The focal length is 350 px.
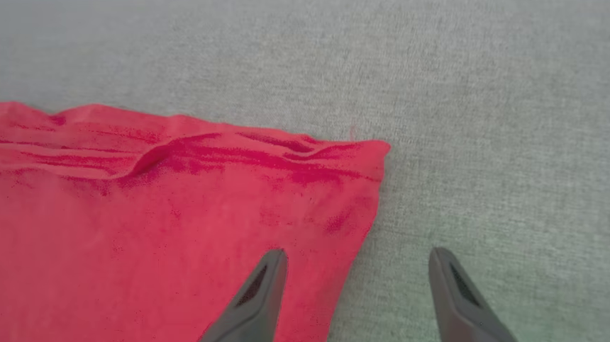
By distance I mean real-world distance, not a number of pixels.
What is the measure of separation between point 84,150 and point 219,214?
86mm

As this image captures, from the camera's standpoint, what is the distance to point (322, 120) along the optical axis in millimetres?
177

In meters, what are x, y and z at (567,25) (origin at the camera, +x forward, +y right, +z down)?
(0.167, 0.134, -0.075)

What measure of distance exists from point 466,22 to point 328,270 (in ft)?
0.487

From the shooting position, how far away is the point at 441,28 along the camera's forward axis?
0.185 metres

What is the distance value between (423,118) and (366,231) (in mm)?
62

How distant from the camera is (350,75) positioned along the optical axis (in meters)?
0.186

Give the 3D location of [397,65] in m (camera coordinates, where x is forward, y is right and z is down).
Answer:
(0.181, 0.048, -0.055)

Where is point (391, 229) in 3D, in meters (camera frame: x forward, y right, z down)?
(0.146, 0.037, 0.025)

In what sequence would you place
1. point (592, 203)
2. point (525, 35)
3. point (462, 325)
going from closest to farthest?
point (462, 325) < point (592, 203) < point (525, 35)

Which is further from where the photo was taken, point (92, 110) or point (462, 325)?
point (92, 110)

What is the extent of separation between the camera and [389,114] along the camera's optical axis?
0.555 ft

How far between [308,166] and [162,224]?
2.92 inches

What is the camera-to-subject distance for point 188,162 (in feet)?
0.588

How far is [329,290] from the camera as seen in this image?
142 millimetres

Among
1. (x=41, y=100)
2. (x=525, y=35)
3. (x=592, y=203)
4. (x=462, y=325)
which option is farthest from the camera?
(x=41, y=100)

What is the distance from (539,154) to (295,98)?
12.0 centimetres

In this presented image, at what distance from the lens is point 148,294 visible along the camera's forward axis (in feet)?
0.522

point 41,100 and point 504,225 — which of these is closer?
point 504,225

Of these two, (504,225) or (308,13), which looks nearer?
(504,225)

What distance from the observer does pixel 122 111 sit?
0.202 meters

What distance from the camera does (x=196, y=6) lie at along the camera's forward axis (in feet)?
0.795

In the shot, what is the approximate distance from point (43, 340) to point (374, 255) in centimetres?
15.6
